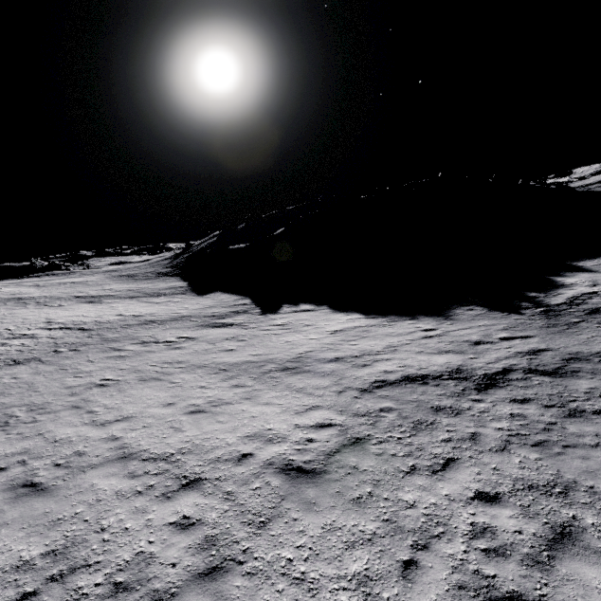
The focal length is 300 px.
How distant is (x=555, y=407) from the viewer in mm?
8485

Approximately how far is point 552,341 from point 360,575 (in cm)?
1233

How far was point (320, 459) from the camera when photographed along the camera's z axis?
7325 millimetres

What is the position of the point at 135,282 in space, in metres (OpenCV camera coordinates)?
(-25.76, -2.66, 47.09)

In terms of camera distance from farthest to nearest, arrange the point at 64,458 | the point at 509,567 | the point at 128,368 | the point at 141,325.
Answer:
the point at 141,325 → the point at 128,368 → the point at 64,458 → the point at 509,567

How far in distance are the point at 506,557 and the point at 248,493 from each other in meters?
4.64

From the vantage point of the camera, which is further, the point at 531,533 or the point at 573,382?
the point at 573,382

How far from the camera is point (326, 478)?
22.1 feet

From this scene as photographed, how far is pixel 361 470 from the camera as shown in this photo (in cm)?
691

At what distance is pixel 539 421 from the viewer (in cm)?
799

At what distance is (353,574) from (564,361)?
10.7 meters

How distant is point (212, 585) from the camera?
183 inches

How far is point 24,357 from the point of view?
1528 cm

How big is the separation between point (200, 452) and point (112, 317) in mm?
21153

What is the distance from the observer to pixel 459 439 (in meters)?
7.72

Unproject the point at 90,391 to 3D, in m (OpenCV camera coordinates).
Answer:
(-7.95, 3.44, 11.44)

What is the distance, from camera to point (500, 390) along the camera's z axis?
379 inches

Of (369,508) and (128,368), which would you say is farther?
(128,368)

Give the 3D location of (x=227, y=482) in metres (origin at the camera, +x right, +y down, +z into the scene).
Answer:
(-1.61, 4.05, 6.71)

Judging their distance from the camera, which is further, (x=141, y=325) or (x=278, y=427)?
(x=141, y=325)

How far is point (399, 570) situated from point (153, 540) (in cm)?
423

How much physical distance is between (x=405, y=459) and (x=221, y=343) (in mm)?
11776

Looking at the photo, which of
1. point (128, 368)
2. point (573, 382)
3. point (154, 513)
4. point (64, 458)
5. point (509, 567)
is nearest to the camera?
point (509, 567)
